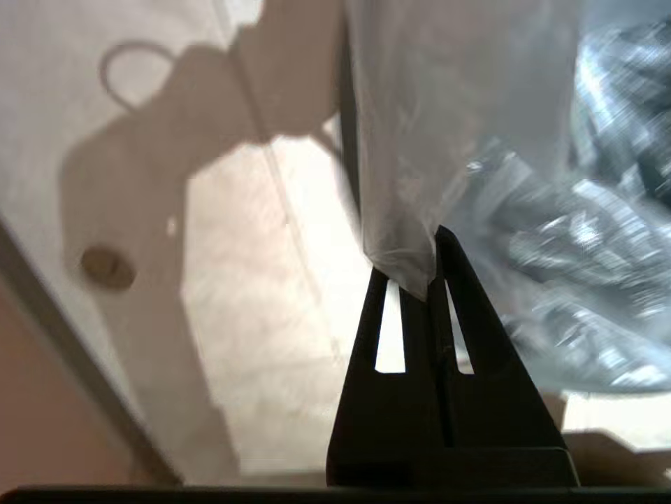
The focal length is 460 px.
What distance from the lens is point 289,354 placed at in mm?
593

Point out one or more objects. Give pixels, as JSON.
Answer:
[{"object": "new bag", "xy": [403, 176]}]

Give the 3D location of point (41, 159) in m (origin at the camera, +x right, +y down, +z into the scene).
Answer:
(-0.303, -0.096, 0.497)

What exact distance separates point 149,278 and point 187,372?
0.142m

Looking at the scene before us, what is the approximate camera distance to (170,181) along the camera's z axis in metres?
0.500

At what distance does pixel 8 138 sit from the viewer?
49.0 centimetres

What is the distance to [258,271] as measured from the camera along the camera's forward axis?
54.1cm

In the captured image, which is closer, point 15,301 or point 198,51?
point 198,51

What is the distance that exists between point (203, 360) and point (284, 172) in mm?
280

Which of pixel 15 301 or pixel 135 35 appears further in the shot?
pixel 15 301

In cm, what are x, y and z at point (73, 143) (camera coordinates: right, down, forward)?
(-26.6, -11.1, 48.8)

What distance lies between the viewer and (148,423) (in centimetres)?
66.4

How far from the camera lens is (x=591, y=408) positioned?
23.70 inches

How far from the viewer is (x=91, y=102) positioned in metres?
0.469

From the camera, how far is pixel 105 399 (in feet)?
2.028

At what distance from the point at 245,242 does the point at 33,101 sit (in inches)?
9.61

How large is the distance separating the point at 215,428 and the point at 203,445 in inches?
1.68
